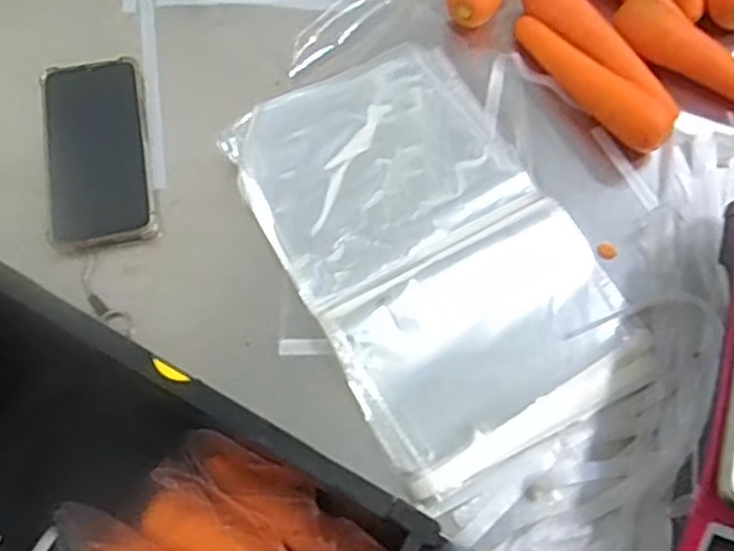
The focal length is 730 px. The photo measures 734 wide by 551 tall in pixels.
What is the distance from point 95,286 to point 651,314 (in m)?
0.415

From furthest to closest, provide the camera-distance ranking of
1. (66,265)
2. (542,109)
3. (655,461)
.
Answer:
(542,109)
(66,265)
(655,461)

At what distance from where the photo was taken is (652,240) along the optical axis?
56.6cm

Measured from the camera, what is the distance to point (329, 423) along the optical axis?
508 millimetres

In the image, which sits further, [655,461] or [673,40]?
[673,40]

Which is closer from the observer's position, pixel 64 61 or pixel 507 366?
pixel 507 366

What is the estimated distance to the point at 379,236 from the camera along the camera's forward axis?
0.559 m

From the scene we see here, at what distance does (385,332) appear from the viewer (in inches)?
20.23

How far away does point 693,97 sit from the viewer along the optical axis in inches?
24.27

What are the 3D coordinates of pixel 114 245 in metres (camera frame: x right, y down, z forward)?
(-0.189, -0.022, 0.556)

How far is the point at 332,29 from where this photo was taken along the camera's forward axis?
2.105ft

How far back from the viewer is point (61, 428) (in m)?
0.647

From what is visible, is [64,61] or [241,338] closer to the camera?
[241,338]

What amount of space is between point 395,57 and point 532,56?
12.4 centimetres

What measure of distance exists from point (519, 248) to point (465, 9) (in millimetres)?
233

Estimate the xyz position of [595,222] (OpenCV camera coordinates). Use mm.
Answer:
(183, -42, 574)

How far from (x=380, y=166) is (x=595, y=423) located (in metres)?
0.260

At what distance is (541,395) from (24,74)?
0.492 metres

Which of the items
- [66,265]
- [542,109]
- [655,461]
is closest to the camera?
[655,461]

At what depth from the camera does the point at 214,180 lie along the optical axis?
1.910 ft

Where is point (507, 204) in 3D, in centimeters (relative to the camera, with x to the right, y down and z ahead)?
(11.4, -5.7, 58.4)

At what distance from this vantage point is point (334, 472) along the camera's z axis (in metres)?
0.451
